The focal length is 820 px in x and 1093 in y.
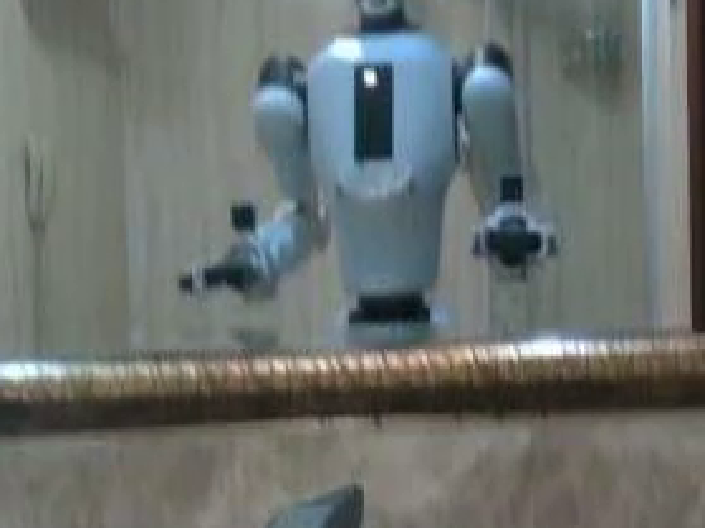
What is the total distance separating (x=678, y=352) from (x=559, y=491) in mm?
140

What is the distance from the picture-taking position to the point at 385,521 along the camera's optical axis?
2.432 ft

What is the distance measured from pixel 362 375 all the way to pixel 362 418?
33 mm

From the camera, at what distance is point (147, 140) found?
3363 mm

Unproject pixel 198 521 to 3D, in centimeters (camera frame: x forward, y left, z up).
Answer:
(77.4, 13.1, -17.1)

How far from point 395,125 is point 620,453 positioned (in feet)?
3.059

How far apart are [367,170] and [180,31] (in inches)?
78.10

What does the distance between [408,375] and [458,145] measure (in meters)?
0.944

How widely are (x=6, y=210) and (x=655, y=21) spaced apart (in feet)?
6.451

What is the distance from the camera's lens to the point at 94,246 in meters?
3.137

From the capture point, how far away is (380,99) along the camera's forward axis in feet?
5.146

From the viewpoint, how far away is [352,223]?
1595mm

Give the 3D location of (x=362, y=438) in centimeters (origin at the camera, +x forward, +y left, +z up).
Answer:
(74.4, -1.2, -11.6)

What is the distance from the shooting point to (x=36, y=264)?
2818mm

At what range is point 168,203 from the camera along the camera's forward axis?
11.052 ft

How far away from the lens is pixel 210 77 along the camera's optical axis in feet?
11.032

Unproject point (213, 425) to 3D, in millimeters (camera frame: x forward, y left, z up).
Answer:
(769, 117, -107)

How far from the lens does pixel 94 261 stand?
123.44 inches
